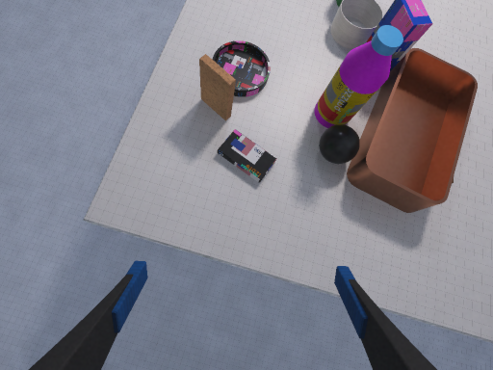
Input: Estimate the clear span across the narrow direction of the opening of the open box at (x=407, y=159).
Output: ~4.4 inches
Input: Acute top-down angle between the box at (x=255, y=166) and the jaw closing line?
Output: ~34°
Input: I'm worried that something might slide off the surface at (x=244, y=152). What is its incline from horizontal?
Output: ~0°
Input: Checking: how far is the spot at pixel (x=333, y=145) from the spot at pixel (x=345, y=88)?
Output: ~2.9 inches
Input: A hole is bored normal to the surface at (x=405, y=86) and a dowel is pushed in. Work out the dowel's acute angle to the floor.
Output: ~90°
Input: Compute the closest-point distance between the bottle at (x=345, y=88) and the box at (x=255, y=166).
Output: ~4.0 inches
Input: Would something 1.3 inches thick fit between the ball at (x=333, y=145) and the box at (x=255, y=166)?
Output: yes
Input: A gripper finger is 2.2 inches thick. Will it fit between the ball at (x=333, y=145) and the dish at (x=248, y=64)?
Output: yes
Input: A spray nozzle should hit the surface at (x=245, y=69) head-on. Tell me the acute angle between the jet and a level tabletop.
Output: ~90°
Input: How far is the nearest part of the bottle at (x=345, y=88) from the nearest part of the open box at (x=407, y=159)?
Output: ~1.1 inches
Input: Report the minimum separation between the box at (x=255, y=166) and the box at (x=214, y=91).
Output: ~0.9 inches
